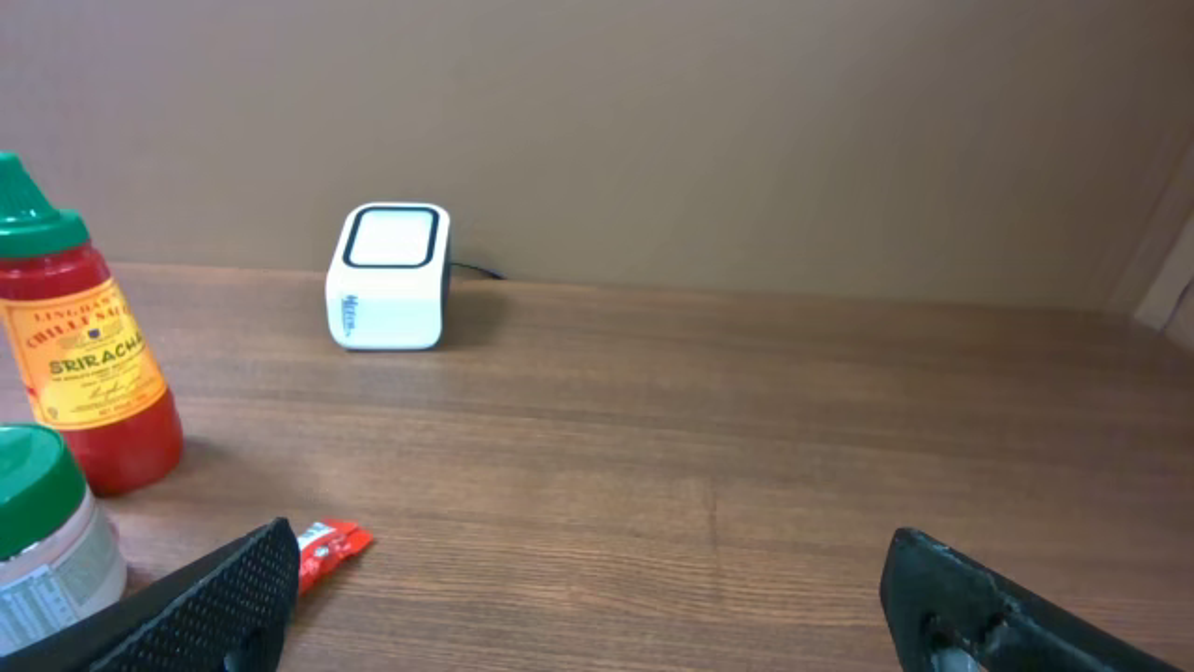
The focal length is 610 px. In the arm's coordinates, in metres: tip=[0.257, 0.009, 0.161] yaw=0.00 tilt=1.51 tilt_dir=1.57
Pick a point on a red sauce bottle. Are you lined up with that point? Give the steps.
Red sauce bottle: at (97, 389)
Spot straight below the gripper: below the picture
Error right in the picture ≈ -0.252 m
Error up in the picture ≈ 0.189 m
Picture right, in the arm's axes = (cos(yaw), sin(yaw)) = (cos(0.00), sin(0.00)) = (1.000, 0.000)
Picture up, in the arm's axes = (-sin(yaw), cos(yaw)) = (0.000, 1.000)
Move = error right * picture right + error up * picture up = -0.252 * (1.000, 0.000) + 0.189 * (0.000, 1.000) = (-0.252, 0.189) m
New position = tip + move = (0.257, 0.009) + (-0.252, 0.189) = (0.005, 0.198) m
Distance to move = sqrt((-0.252)^2 + 0.189^2) = 0.315 m
Lined up (within 0.02 m)? 0.315 >= 0.02, so no
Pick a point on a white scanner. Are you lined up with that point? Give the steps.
White scanner: at (387, 273)
Spot straight below the gripper: below the picture
Error right in the picture ≈ -0.160 m
Error up in the picture ≈ 0.373 m
Picture right, in the arm's axes = (cos(yaw), sin(yaw)) = (cos(0.00), sin(0.00)) = (1.000, 0.000)
Picture up, in the arm's axes = (-sin(yaw), cos(yaw)) = (0.000, 1.000)
Move = error right * picture right + error up * picture up = -0.160 * (1.000, 0.000) + 0.373 * (0.000, 1.000) = (-0.160, 0.373) m
New position = tip + move = (0.257, 0.009) + (-0.160, 0.373) = (0.097, 0.382) m
Distance to move = sqrt((-0.160)^2 + 0.373^2) = 0.406 m
Lined up (within 0.02 m)? 0.406 >= 0.02, so no
